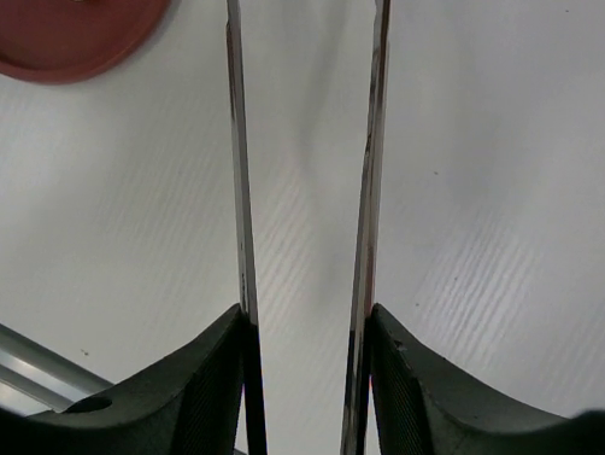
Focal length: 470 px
Operator: In this photo, does pixel (301,140) lie less than 600 mm from the point the shot was taken from?
Robot: Yep
Operator: Work out how far pixel (310,425) is from the camera's viewpoint. No need to be exact.
Robot: Roughly 262 mm.
Operator: Looking at this photo, what's the depth of pixel (481,267)? No need to be exact.
Robot: Pixel (481,267) sits about 246 mm away.
Operator: Can you estimate how far pixel (310,425) is from pixel (399,442)? No need to be exact.
Robot: That's roughly 186 mm.
Operator: Quick one: depth of pixel (59,243)? No need to be exact.
Robot: The depth is 272 mm.
